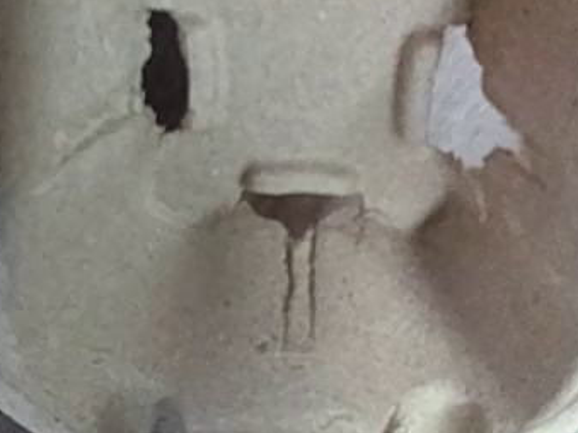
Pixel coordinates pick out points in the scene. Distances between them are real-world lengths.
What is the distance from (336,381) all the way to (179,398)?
0.91 inches

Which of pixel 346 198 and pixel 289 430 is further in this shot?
pixel 346 198

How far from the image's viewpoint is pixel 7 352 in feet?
0.228

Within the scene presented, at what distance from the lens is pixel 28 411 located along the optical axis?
74mm

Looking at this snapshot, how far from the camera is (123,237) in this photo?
0.086 meters

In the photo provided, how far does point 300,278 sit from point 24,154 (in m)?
0.046

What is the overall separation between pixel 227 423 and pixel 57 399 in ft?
0.082

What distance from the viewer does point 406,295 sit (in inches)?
3.54

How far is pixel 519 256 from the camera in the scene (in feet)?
0.262

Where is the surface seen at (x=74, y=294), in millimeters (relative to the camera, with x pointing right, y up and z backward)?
(-30, -11, -77)

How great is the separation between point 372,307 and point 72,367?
46mm

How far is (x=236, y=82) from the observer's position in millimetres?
89

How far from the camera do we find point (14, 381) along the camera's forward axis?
0.071 meters

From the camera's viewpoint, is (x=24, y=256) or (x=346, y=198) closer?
(x=24, y=256)

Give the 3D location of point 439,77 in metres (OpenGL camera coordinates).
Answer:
(0.024, 0.022, -0.087)

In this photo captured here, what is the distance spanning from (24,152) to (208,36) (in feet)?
0.113

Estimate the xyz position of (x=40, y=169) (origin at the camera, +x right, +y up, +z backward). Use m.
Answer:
(-0.032, 0.006, -0.068)

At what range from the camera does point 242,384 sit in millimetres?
81

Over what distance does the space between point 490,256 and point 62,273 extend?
0.208ft

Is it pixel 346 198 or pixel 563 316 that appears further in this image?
pixel 346 198

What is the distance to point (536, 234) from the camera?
0.076 m
